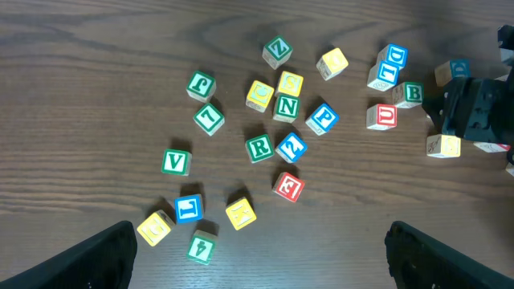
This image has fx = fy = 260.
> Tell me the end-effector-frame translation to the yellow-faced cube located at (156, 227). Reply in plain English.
Using the gripper's own axes, the move from the fingertips to the yellow-faced cube located at (156, 227) is 125 mm left, 159 mm down and 169 mm forward.
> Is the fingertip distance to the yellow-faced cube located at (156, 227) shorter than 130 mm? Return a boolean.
false
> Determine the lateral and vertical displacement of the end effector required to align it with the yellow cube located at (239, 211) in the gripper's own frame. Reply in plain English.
The sideways and vertical offset from the gripper's axis to the yellow cube located at (239, 211) is 24 mm left and 149 mm down.
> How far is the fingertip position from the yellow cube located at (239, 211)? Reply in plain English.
Distance from the claw tips to the yellow cube located at (239, 211) is estimated at 242 mm.
